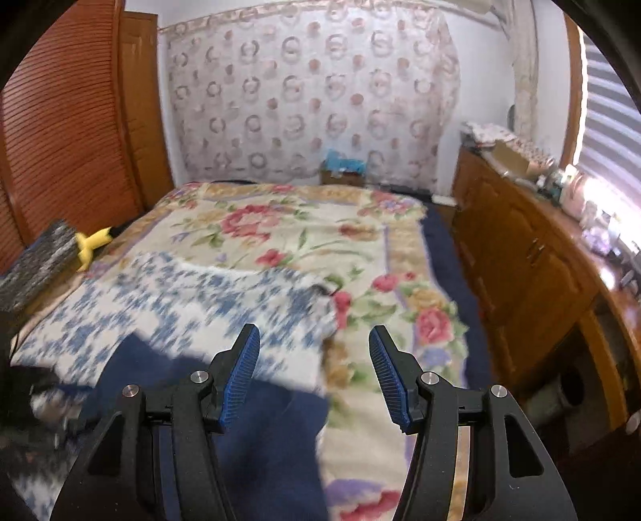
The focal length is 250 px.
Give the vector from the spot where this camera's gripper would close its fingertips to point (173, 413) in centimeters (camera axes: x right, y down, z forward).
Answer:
(-4.2, 0.6, -7.6)

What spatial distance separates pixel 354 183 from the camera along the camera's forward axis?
162.8 cm

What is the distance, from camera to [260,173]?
194.6 centimetres

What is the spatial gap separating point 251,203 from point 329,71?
119.2 centimetres

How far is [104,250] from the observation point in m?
0.739

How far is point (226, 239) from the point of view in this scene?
91.1 cm

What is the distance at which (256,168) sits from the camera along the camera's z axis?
6.303 ft

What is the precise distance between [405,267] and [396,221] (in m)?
0.322

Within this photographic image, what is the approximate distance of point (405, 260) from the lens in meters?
0.819

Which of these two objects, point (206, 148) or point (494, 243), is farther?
point (206, 148)

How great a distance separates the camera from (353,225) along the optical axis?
39.09 inches

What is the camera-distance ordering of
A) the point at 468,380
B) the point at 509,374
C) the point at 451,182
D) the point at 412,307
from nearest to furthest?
the point at 468,380
the point at 412,307
the point at 509,374
the point at 451,182

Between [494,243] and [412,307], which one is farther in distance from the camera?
[494,243]

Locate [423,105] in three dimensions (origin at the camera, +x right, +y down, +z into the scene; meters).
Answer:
(0.789, -1.161, 1.377)

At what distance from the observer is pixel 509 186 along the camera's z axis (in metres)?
0.955

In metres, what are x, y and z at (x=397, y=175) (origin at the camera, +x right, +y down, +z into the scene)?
(0.647, -0.701, 1.746)

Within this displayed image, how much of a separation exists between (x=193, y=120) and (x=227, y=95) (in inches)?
15.52

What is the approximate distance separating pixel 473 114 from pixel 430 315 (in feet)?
5.681

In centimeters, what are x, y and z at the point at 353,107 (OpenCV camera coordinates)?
(28.8, -116.0, 151.9)

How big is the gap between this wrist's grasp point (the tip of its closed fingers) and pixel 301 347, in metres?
0.146

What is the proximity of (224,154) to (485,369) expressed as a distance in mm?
2207

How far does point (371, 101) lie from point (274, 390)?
1863 millimetres

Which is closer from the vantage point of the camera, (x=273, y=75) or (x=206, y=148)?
(x=273, y=75)

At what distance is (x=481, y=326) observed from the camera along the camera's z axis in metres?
0.597

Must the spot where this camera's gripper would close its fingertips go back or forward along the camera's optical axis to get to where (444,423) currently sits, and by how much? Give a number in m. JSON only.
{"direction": "back", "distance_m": 0.078}

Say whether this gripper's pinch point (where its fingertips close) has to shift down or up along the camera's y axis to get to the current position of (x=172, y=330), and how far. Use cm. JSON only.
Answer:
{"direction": "down", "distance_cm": 4.7}

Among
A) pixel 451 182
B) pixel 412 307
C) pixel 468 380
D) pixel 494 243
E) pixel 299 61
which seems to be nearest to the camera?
pixel 468 380
